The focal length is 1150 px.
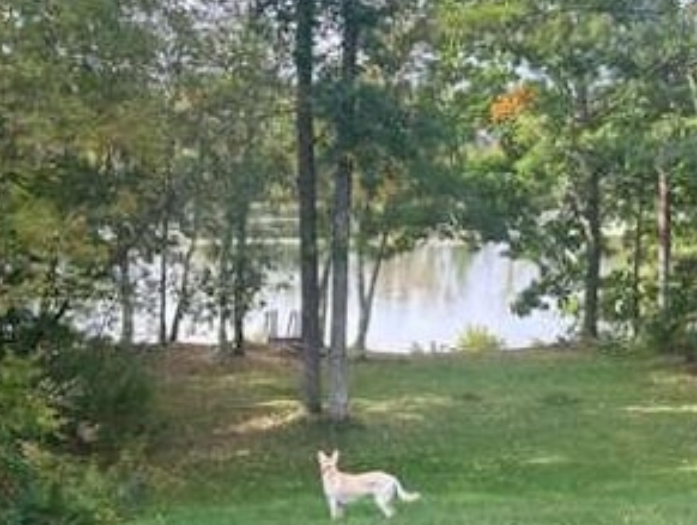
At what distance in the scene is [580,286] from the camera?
31.9 m

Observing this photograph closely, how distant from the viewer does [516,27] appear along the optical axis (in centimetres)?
2438

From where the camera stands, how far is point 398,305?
4700cm

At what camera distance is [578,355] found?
2698cm

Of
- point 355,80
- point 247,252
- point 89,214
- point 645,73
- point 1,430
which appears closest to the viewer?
point 1,430

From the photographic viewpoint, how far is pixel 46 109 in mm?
11474

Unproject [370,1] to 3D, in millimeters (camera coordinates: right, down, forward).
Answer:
(319, -3804, 16625)

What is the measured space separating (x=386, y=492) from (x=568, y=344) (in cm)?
2161

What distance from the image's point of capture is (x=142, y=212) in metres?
15.7

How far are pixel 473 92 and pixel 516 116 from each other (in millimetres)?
1296

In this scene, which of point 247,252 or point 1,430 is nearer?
point 1,430

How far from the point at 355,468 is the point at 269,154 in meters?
8.69

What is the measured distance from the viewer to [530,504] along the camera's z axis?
1046 cm

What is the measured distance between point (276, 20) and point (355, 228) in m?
10.9

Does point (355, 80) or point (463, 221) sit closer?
point (355, 80)

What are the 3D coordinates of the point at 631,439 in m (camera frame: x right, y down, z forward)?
(3.79, 2.37, 15.21)

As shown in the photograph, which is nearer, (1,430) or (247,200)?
(1,430)

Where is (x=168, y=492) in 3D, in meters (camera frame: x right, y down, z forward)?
(-1.96, 2.52, 12.80)

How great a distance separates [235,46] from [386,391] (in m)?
6.83

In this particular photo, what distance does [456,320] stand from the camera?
42460 mm

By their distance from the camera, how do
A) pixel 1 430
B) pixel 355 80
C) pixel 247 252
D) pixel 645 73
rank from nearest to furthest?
pixel 1 430 → pixel 355 80 → pixel 645 73 → pixel 247 252

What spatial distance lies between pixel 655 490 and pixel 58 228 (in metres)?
6.44

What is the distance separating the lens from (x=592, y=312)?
30.3 metres
